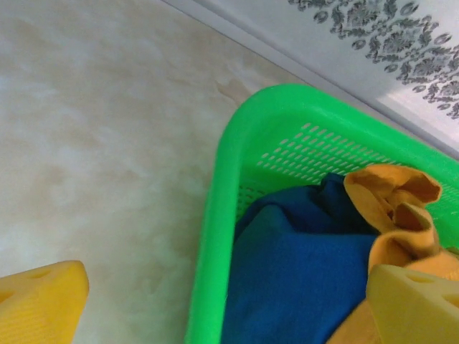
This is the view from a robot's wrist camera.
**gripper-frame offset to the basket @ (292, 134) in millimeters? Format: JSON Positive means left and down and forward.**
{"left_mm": -48, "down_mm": -8, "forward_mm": 129}

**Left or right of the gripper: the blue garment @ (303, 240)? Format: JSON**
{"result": "right"}

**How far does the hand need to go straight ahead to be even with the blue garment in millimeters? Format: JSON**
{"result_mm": 76}

